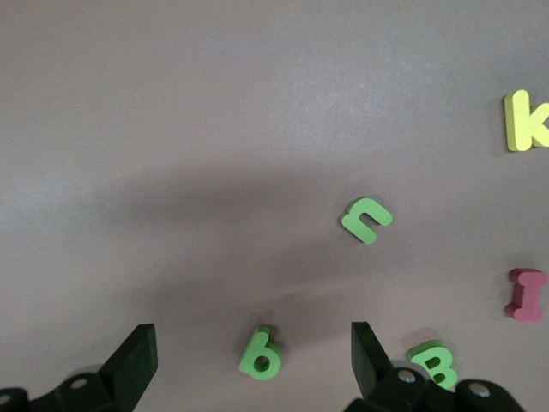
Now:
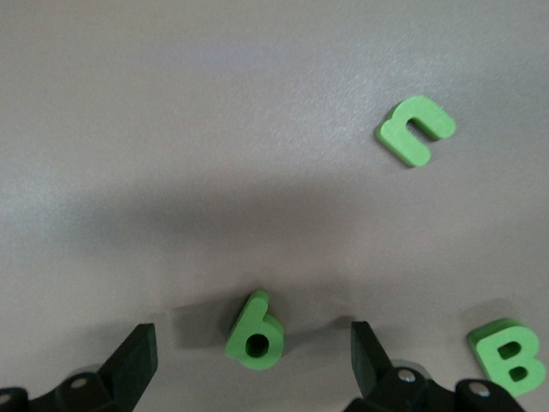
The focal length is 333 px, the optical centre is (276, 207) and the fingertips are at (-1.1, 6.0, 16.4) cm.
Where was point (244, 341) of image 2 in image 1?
[252, 360]
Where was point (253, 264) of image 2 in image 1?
[257, 307]
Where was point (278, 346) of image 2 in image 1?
[277, 363]
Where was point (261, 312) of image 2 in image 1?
[264, 341]
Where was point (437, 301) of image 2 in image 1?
[385, 329]
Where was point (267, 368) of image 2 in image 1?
[269, 378]
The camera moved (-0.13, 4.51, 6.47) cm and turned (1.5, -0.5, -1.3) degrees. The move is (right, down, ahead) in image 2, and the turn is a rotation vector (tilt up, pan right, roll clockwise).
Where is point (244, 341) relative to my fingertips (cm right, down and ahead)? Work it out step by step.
Same point in image 1: (252, 360)
Lens distortion: small
Without the rotation = (252, 360) rotated by (-1.5, 0.5, 1.3) degrees = (251, 370)
Parallax in y = 370 - 341 = 29 px
Pixels from centre = 370 - 207 = 163 px
Depth = (focal length * move down - pixels from centre * move ahead) / parallax = (333 * 4.51 - 163 * 6.47) / 29 = (1501.83 - 1054.61) / 29 = 447.22 / 29 = 15.4 cm
Right of the camera = (x - centre x) * depth / focal length = (244 - 276) * 15.4 / 333 = -1.5 cm
Down from the camera = (y - centre y) * depth / focal length = (341 - 207) * 15.4 / 333 = 6.2 cm
From the fingertips = (right, down, depth) - fingertips = (-1.5, 6.2, 15.4) - (-1.1, 6.0, 16.4) = (-0.4, 0.2, -1.0) cm
Between the fingers? yes
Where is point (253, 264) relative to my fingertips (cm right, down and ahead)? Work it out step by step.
Same point in image 1: (257, 307)
Lens distortion: small
Without the rotation = (257, 307) rotated by (-1.5, 0.5, 1.3) degrees = (257, 316)
Parallax in y = 316 - 264 = 52 px
Pixels from centre = 316 - 207 = 109 px
Depth = (focal length * move down - pixels from centre * move ahead) / parallax = (333 * 4.51 - 109 * 6.47) / 52 = (1501.83 - 705.23) / 52 = 796.6 / 52 = 15.3 cm
Right of the camera = (x - centre x) * depth / focal length = (253 - 276) * 15.3 / 333 = -1.1 cm
Down from the camera = (y - centre y) * depth / focal length = (264 - 207) * 15.3 / 333 = 2.6 cm
From the fingertips = (right, down, depth) - fingertips = (-1.1, 2.6, 15.3) - (-1.1, 6.0, 16.4) = (0.0, -3.4, -1.1) cm
Between the fingers? no
